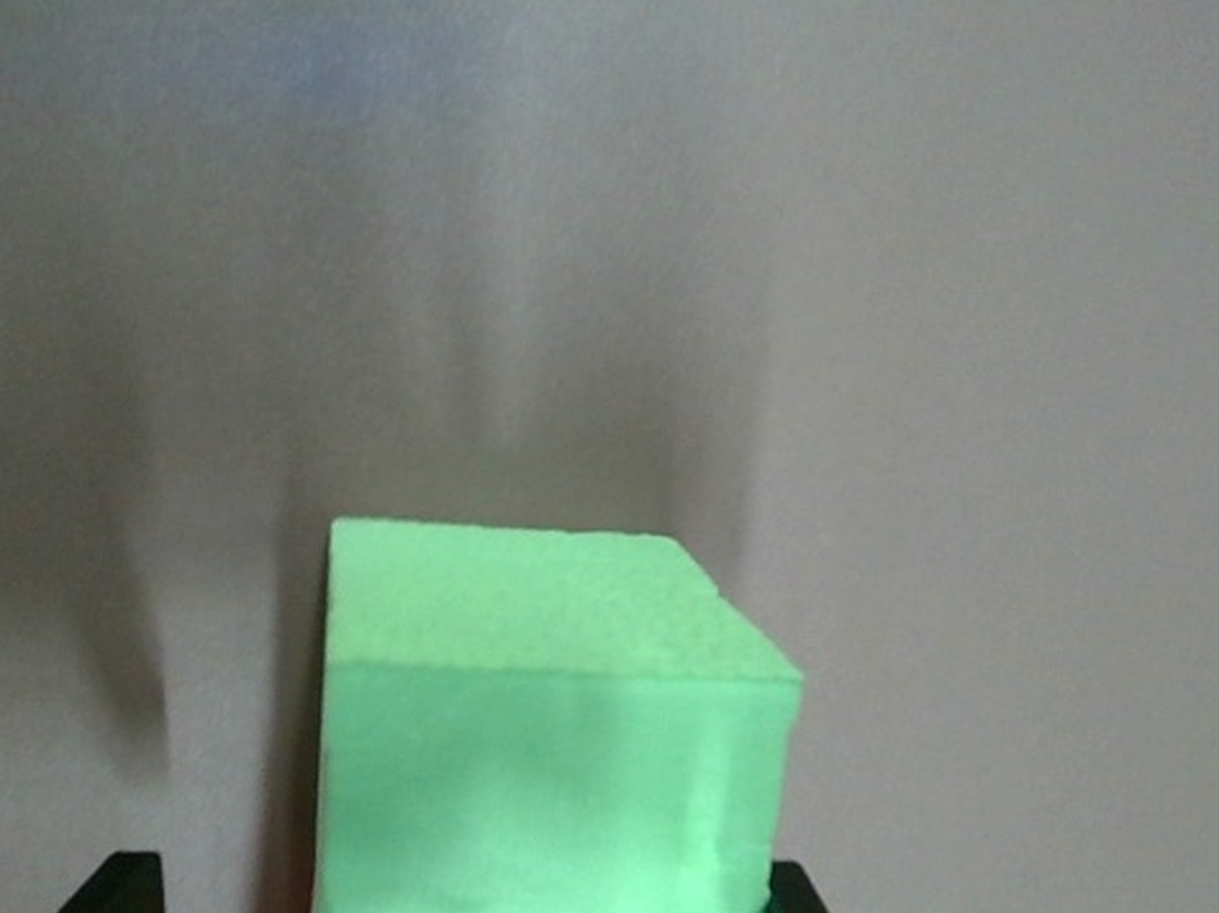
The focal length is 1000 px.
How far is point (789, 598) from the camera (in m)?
0.186
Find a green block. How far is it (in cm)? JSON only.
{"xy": [542, 809], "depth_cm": 12.3}
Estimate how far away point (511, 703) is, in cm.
11.8
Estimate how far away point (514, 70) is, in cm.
15.3
